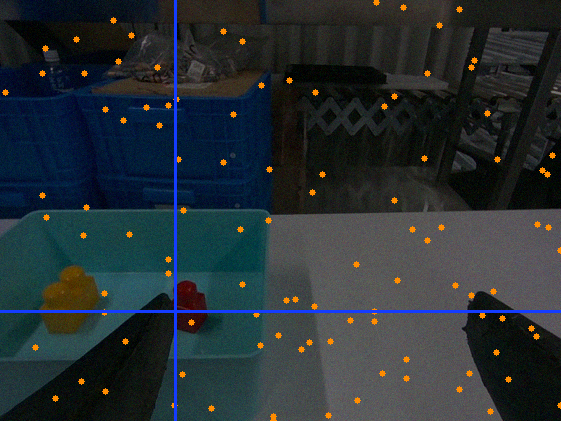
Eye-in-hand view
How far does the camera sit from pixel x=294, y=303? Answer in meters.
0.461 m

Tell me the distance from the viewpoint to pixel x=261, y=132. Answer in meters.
0.783 m

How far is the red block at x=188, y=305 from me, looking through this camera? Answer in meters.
0.393 m

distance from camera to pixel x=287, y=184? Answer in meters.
1.134 m

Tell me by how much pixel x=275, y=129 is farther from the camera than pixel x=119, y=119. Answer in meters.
0.424 m

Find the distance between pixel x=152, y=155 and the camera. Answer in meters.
0.671 m

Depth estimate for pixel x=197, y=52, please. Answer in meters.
0.808 m

